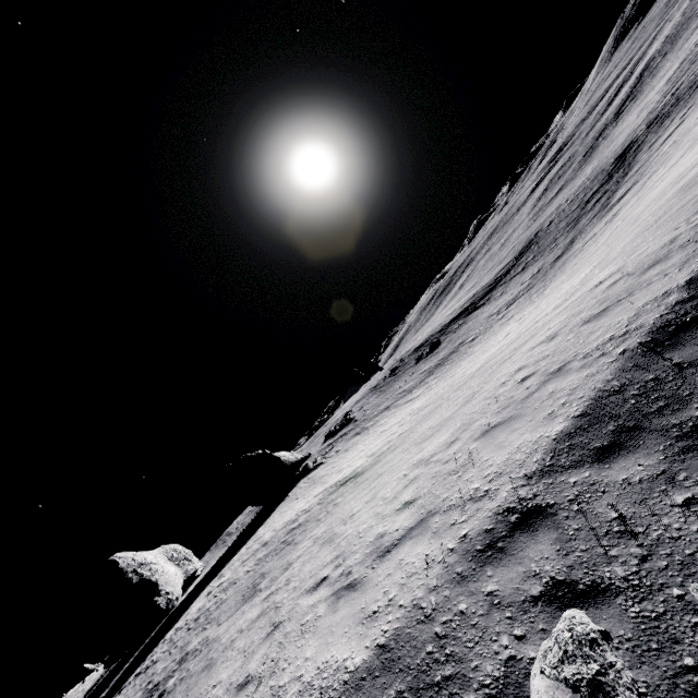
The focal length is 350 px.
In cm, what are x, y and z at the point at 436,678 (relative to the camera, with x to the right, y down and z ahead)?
(88, 331, 350)

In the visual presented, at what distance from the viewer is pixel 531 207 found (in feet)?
231

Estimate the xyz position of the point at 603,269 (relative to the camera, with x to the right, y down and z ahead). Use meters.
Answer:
(8.97, -2.78, 12.29)

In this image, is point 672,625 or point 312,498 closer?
point 672,625

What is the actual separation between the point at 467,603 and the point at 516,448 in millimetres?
2690

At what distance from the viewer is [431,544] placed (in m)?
5.29

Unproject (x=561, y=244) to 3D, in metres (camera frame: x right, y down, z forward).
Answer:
(21.24, -10.43, 34.94)

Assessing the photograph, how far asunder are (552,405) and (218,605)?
1659cm

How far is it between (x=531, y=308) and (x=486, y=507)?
74.4 ft

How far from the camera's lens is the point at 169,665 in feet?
42.4

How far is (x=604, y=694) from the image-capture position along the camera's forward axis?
228 centimetres

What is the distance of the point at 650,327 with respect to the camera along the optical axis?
605 centimetres

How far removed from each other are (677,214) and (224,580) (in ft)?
86.1

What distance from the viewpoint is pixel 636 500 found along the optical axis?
378 cm

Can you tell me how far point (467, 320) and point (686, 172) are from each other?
2955cm

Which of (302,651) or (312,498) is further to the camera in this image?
(312,498)

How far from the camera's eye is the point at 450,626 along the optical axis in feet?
12.7

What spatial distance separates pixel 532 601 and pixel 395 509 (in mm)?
4241

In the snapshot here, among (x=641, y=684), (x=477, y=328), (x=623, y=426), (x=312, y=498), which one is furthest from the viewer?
(x=477, y=328)

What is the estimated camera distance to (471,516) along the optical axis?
5.12 meters

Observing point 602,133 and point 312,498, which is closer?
point 312,498

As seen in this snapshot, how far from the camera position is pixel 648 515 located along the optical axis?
3561 mm

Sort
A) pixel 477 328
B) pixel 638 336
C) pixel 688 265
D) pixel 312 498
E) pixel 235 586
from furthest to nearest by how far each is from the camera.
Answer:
pixel 477 328 → pixel 312 498 → pixel 235 586 → pixel 688 265 → pixel 638 336
